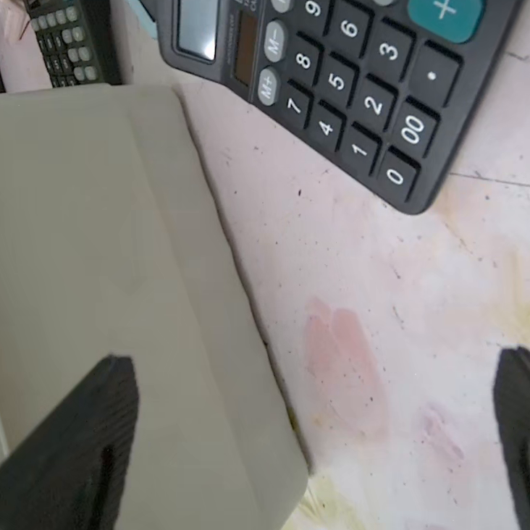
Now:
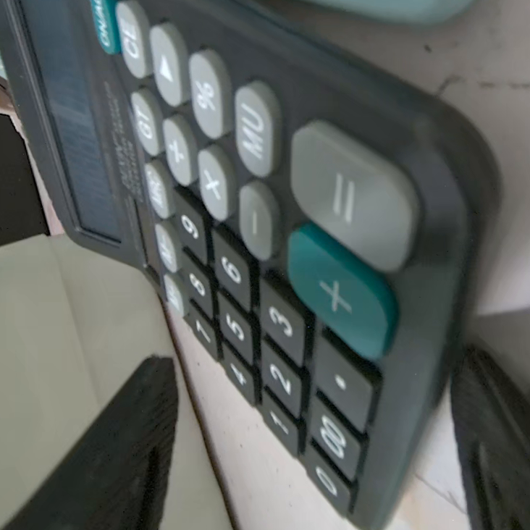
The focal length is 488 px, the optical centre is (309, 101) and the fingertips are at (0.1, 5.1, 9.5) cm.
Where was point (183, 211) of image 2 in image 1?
out of view
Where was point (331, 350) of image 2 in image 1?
[430, 53]
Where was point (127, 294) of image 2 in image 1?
[175, 136]
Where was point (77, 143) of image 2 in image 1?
out of view
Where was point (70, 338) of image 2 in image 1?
[136, 164]
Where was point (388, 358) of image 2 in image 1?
[472, 41]
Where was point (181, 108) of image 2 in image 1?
out of view
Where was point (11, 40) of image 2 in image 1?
out of view
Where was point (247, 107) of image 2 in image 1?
out of view
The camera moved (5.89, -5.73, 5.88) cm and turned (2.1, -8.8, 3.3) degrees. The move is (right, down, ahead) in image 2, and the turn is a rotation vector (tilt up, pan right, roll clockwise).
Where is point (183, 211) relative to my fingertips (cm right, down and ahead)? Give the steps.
Match in image 1: out of view, so can't triangulate
Depth ≈ 12.5 cm
Right of the camera ≈ -3.2 cm
Down from the camera ≈ 2.6 cm
From the fingertips = (right, down, depth) - fingertips = (-3.2, 2.6, 12.5) - (0.1, 5.1, 9.5) = (-3.3, -2.5, 3.0) cm
Between the fingers? no
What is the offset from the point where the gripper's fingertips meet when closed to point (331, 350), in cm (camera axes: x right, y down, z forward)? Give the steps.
Match in image 1: (430, 53)
Lens distortion: small
Without the rotation = (430, 53) rotated by (-2.1, 8.8, -3.3) degrees = (510, 60)
Disparity in y = 60 - 350 = -290 px
Pixels from centre = 60 - 101 = -41 px
Depth = (focal length × move down - pixels from centre × move ahead) / disparity = (488 × (-5.73) - (-41) × 5.88) / (-290) = (-2796.24 - (-241.08)) / (-290) = -2555.16 / (-290) = 8.8 cm
Right of the camera ≈ 0.4 cm
Down from the camera ≈ 4.2 cm
From the fingertips = (right, down, depth) - fingertips = (0.4, 4.2, 8.8) - (0.1, 5.1, 9.5) = (0.3, -0.9, -0.7) cm
Between the fingers? maybe
